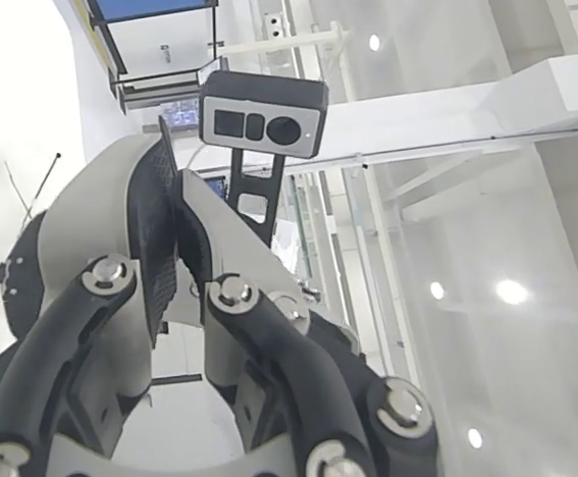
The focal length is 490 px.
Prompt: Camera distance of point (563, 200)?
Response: 339.1cm.

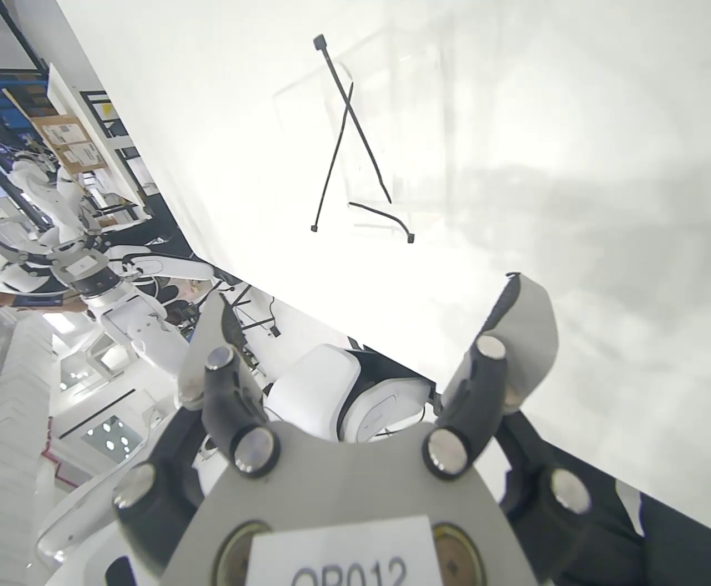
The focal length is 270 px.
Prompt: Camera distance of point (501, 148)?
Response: 12.9cm.

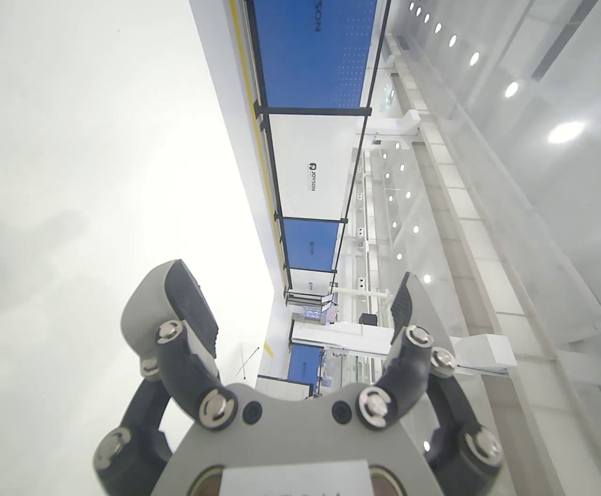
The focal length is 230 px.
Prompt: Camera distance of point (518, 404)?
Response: 235.0cm.

